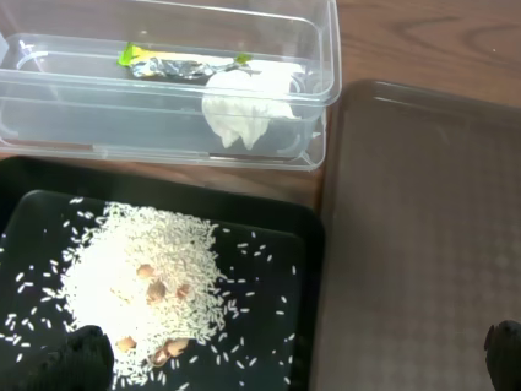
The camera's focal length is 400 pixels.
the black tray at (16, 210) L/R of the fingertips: left
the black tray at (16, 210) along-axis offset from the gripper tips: 8.9 inches
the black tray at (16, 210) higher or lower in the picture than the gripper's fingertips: higher
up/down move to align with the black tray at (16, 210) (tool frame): 3.1 inches down
